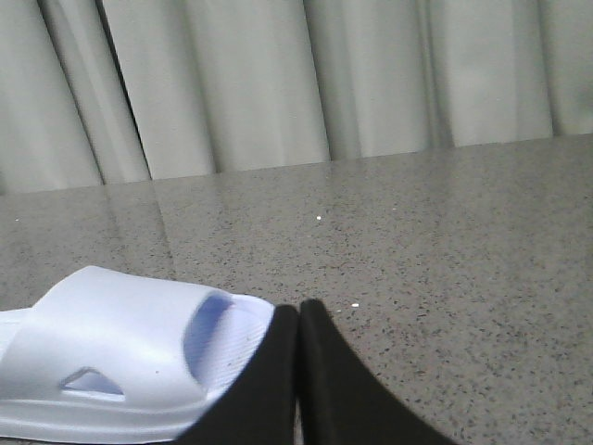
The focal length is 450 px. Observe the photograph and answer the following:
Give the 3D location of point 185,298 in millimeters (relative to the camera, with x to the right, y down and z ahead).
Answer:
(-64, 47, 254)

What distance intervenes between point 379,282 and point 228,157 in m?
0.414

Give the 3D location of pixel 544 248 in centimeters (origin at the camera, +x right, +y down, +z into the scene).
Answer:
(17.8, 2.6, 33.4)

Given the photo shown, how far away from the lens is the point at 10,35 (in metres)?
0.616

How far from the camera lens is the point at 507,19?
56.4 centimetres

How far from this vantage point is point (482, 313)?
0.272 meters

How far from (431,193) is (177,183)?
352 millimetres

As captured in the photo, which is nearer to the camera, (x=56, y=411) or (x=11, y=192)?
(x=56, y=411)

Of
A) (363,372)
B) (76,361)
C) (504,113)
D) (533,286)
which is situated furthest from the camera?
(504,113)

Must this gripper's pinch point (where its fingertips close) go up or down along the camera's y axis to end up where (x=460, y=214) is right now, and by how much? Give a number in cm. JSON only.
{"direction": "up", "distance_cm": 3.0}

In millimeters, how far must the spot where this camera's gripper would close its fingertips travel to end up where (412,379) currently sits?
136

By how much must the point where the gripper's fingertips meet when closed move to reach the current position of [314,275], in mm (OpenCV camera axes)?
(10, 15, 223)

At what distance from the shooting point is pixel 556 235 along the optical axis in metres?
0.351

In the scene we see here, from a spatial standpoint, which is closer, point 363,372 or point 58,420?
point 363,372

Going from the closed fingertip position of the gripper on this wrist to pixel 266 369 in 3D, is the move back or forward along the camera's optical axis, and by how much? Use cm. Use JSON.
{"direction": "back", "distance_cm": 3.5}

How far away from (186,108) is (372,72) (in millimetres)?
257

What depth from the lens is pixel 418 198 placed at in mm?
460

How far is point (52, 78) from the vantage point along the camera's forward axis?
63.4cm

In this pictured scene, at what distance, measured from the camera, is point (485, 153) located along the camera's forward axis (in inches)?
22.41

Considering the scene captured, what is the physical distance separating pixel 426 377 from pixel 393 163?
388mm

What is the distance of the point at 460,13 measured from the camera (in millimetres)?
570

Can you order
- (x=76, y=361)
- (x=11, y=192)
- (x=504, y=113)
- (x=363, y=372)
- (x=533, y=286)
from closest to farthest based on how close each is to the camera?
(x=363, y=372) < (x=76, y=361) < (x=533, y=286) < (x=504, y=113) < (x=11, y=192)

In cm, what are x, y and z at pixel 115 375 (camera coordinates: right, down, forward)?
(-8.5, 7.5, 21.1)

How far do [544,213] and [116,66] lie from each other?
0.558m

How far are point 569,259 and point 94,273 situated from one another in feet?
1.018

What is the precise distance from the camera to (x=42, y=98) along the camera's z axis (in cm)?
64.2

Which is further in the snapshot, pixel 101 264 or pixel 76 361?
pixel 101 264
